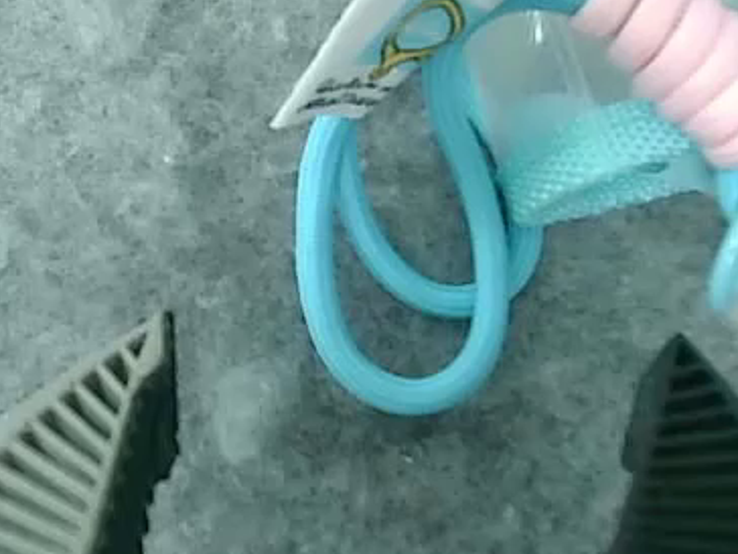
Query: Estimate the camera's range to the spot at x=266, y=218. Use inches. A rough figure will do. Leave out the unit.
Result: 6
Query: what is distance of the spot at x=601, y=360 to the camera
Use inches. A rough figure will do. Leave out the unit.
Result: 6
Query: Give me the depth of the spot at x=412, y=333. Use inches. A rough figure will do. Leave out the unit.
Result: 6
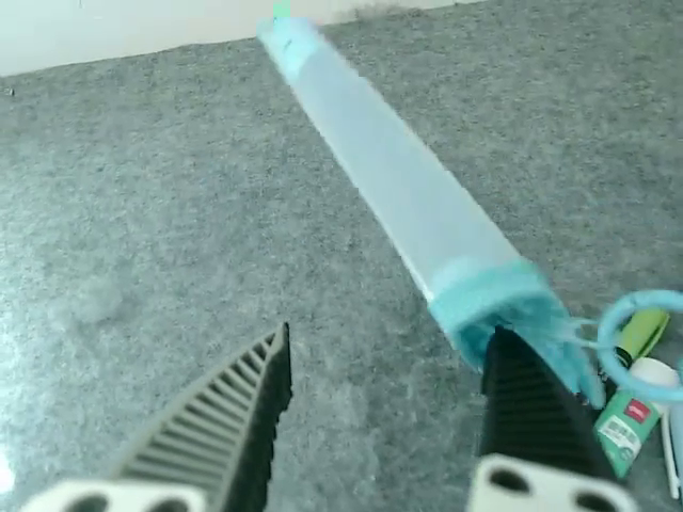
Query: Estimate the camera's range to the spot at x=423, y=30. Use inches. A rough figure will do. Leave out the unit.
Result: 11
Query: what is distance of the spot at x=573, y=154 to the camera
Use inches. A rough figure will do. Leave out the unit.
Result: 10
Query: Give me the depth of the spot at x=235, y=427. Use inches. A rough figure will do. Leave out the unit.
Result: 4
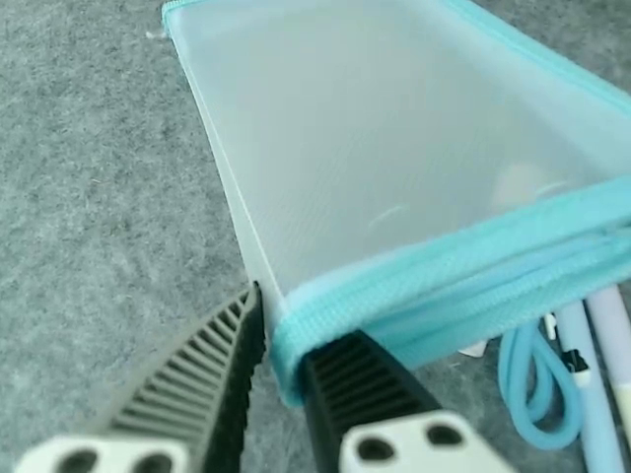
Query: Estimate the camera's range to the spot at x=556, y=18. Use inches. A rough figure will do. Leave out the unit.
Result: 7
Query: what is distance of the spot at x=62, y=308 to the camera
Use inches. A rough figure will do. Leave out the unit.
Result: 7
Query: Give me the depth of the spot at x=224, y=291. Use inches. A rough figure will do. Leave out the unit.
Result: 7
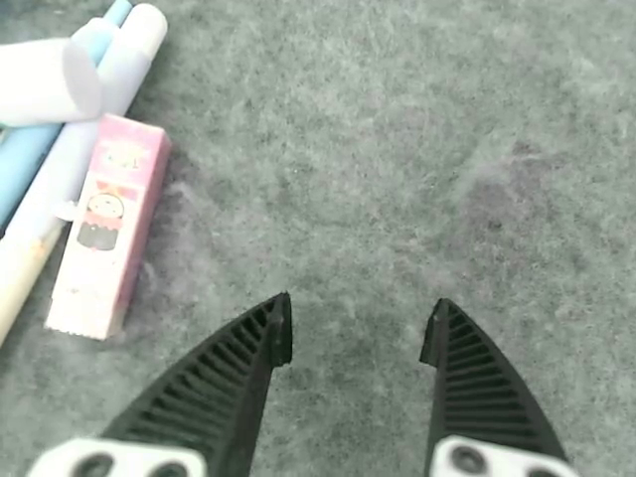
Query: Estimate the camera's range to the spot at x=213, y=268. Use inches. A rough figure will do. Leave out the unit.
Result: 5
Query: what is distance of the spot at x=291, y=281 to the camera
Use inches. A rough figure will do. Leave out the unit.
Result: 5
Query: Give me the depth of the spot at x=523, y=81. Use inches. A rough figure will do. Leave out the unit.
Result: 6
